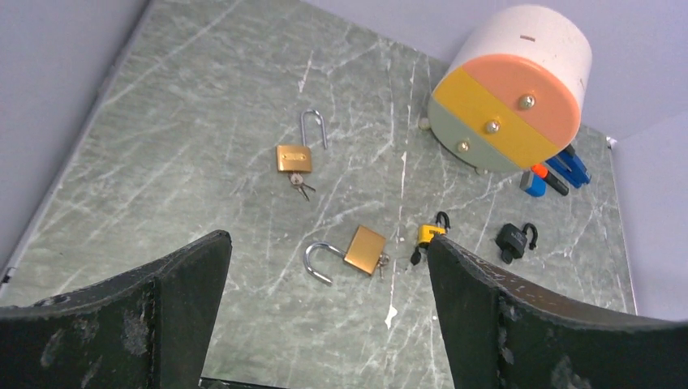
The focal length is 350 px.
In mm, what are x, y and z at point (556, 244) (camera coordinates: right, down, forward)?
(459, 103, 748)

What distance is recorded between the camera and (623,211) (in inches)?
34.14

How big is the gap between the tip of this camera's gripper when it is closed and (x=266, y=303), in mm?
397

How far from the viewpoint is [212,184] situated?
53.6 cm

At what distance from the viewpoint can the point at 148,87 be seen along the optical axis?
55.1 centimetres

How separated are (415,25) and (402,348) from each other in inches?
25.07

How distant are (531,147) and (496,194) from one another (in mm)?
157

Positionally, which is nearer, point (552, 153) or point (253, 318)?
point (253, 318)

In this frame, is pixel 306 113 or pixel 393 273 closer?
pixel 393 273

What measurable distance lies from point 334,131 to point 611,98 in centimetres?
70.1

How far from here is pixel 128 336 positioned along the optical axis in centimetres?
7.8

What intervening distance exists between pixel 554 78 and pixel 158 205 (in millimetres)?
599

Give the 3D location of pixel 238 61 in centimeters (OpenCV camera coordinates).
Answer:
(-18.6, -24.2, 62.4)

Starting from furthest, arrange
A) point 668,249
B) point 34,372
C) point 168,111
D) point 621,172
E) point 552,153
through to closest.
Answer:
point 621,172 → point 668,249 → point 552,153 → point 168,111 → point 34,372

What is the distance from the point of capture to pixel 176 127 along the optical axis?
1.789ft

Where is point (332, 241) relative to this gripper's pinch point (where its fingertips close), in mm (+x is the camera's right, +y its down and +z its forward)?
(-12, 56, 424)

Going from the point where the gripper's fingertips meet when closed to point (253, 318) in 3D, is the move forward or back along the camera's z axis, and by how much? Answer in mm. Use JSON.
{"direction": "forward", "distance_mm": 346}

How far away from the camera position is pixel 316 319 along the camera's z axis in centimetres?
52.4

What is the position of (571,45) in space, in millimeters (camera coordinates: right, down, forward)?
(365, -241, 553)

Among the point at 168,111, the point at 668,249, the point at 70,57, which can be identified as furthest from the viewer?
the point at 668,249

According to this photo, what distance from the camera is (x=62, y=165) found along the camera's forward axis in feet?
1.560

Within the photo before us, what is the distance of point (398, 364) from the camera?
54.4cm

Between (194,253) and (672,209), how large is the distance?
1.064 m

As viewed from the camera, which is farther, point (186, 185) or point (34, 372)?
point (186, 185)

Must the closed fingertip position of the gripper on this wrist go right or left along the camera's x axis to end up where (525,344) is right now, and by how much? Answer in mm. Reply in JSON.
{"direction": "right", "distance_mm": 43}

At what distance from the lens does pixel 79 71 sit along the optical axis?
0.478 m

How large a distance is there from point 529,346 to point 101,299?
90 mm
